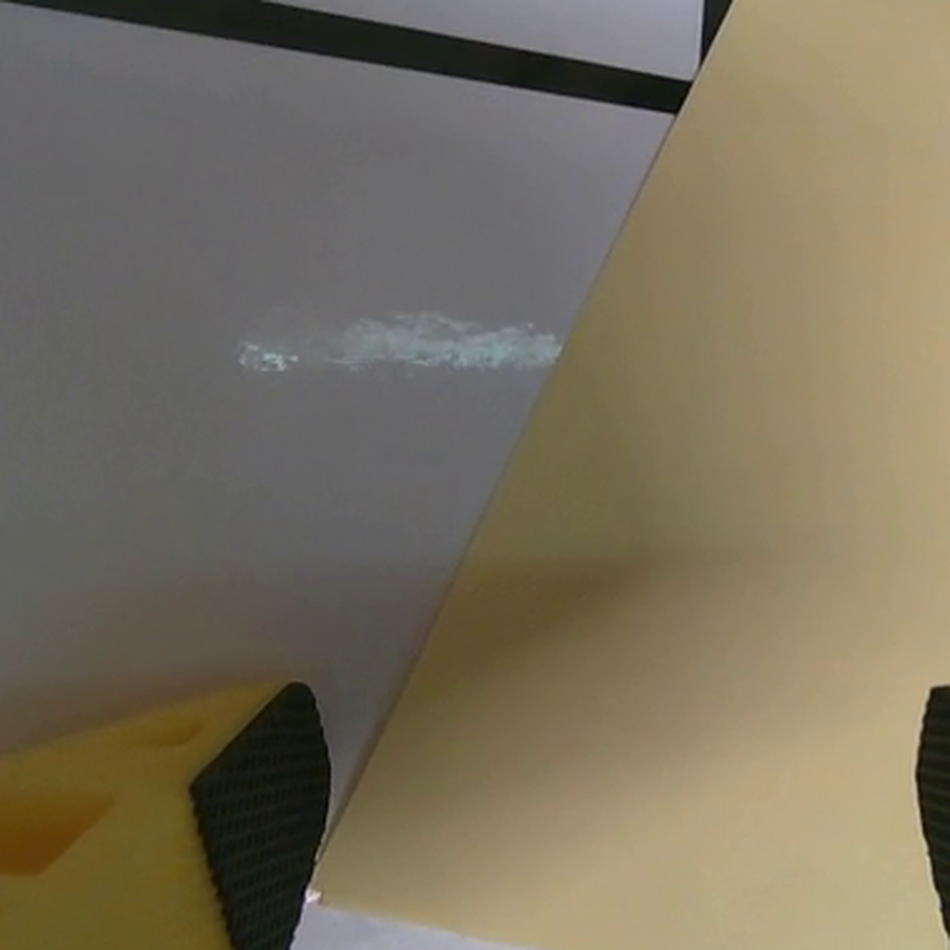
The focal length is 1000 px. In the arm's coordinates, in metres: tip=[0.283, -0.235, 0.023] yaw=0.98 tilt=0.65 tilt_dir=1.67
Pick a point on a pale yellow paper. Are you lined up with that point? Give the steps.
Pale yellow paper: at (823, 480)
Going straight down, the gripper lands at: (550, 677)
Gap right in the image ≈ 0.037 m
Gap up in the image ≈ 0.018 m
Image right, in the arm's axes = (cos(yaw), sin(yaw)) = (cos(0.98), sin(0.98)) = (0.557, 0.830)
Image up, in the arm's axes = (-sin(yaw), cos(yaw)) = (-0.830, 0.557)
Move = gap right * image right + gap up * image up = 0.037 * (0.557, 0.830) + 0.018 * (-0.830, 0.557) = (0.006, 0.041) m
Target = tip + move = (0.283, -0.235) + (0.006, 0.041) = (0.289, -0.194) m
Distance to move = sqrt(0.006^2 + 0.041^2) = 0.041 m
Lined up (within 0.02 m)? 0.041 >= 0.02, so no
